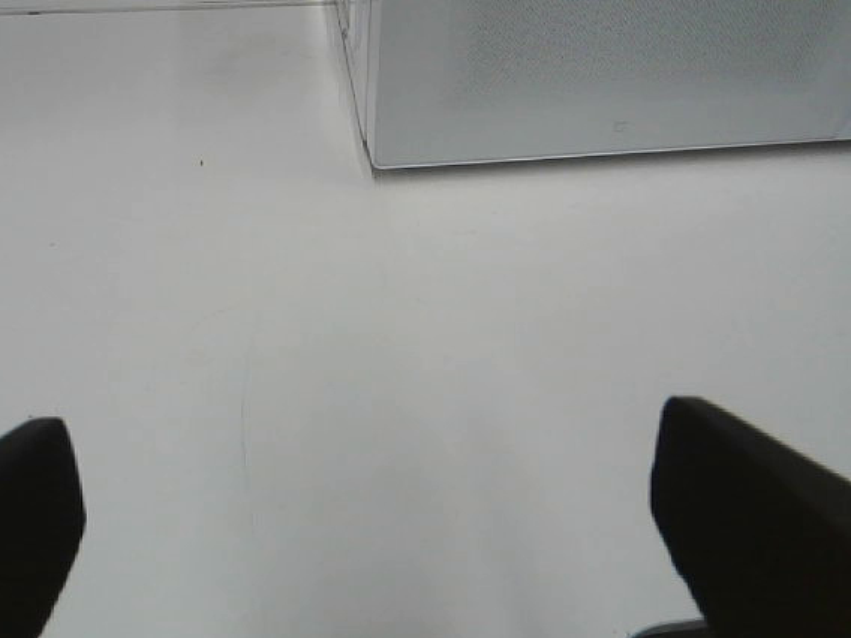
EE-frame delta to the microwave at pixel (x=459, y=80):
Right by 64 mm, then up by 50 mm, then forward by 404 mm.
